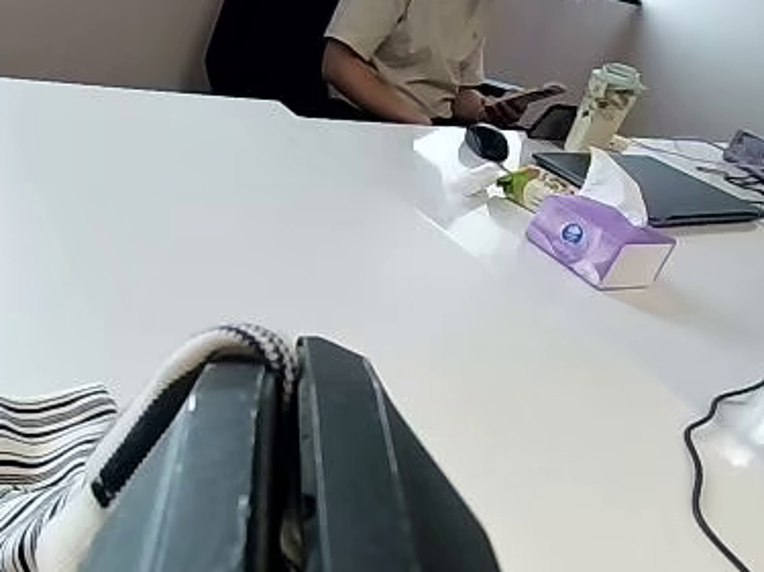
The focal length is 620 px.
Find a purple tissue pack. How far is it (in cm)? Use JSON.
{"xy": [587, 235], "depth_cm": 69.6}
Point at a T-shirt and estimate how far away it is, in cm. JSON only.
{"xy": [410, 17], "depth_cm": 135.3}
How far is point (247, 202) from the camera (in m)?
0.67
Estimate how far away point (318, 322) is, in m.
0.52
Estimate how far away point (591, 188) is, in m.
0.73
